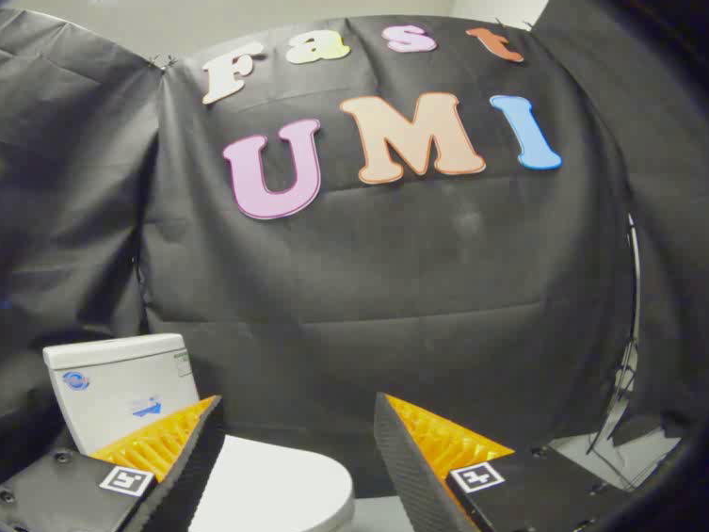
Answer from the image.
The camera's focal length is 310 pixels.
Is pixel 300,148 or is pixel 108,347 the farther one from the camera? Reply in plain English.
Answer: Looking at pixel 300,148 and pixel 108,347, the one further back is pixel 300,148.
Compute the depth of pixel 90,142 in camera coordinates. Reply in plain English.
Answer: In this image, the depth of pixel 90,142 is roughly 618mm.
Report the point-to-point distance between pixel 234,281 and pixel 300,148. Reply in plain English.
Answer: The estimated distance from pixel 300,148 to pixel 234,281 is 459mm.
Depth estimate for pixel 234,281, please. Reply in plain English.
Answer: The camera depth at pixel 234,281 is 787mm.
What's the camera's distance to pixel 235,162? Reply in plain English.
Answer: The camera is separated from pixel 235,162 by 810mm.
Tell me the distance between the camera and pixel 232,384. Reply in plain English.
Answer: The depth of pixel 232,384 is 755mm.
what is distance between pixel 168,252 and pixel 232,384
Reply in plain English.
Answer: The Euclidean distance from pixel 168,252 to pixel 232,384 measures 490mm.
